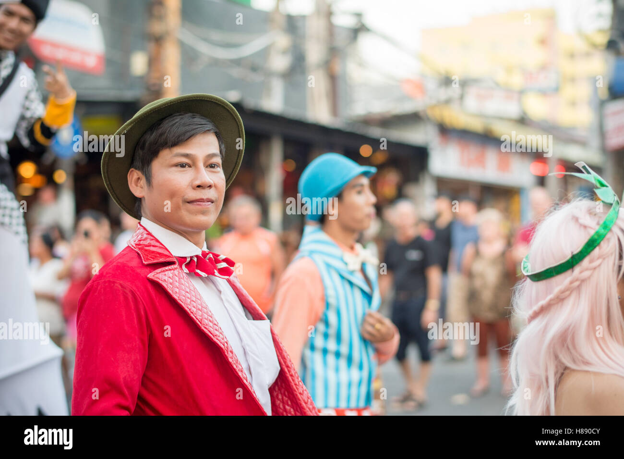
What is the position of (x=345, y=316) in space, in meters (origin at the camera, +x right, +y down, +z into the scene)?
(0.16, 0.40, 2.72)

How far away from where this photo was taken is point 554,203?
2.11 meters

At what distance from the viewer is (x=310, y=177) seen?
3068mm

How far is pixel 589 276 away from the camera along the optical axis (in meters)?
1.73

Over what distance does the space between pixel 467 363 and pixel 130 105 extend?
21.0 ft

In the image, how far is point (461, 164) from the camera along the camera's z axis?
16547mm

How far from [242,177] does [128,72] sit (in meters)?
3.03

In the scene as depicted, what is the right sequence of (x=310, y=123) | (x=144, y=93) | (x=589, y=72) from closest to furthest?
(x=144, y=93) < (x=310, y=123) < (x=589, y=72)

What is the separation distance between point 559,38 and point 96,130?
163 feet

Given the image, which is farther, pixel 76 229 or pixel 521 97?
pixel 521 97

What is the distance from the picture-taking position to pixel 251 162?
12250 millimetres

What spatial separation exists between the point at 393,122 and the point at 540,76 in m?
3.78

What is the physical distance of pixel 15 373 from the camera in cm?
244

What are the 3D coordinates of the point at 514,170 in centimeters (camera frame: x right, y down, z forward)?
(644, -186, 1886)

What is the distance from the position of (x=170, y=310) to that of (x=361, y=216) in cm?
173

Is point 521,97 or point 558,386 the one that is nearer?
point 558,386

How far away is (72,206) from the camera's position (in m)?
10.3

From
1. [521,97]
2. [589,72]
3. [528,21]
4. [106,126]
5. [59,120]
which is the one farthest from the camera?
[589,72]

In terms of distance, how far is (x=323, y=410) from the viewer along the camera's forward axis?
2617mm

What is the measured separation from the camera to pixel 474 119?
1680cm

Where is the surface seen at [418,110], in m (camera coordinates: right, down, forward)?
(2.67, -2.96, 14.80)

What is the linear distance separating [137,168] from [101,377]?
0.60 metres

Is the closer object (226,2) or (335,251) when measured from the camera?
(335,251)
